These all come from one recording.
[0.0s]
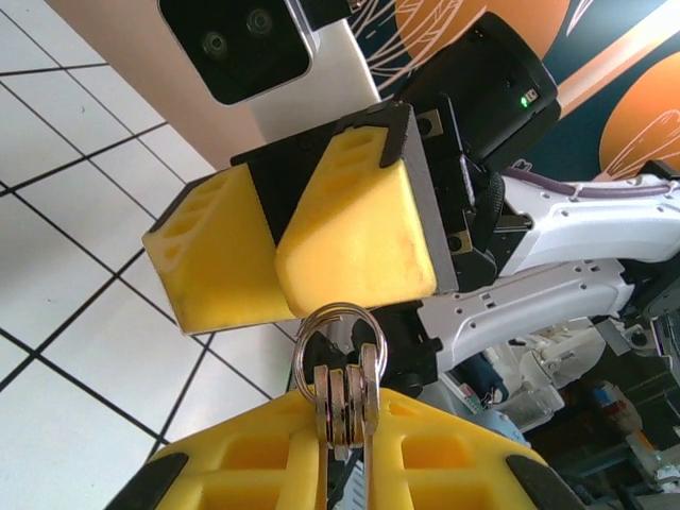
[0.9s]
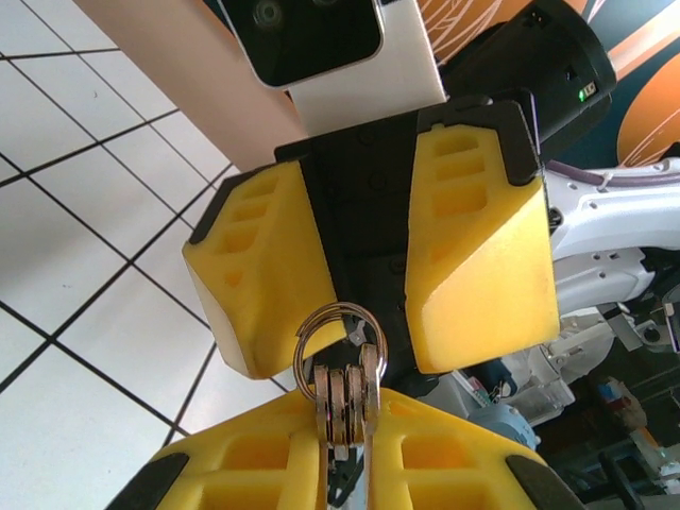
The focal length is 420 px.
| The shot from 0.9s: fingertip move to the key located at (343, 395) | left by 0 mm, up by 21 mm and back by 17 mm |
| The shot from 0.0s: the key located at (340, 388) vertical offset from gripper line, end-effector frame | up by 21 mm |
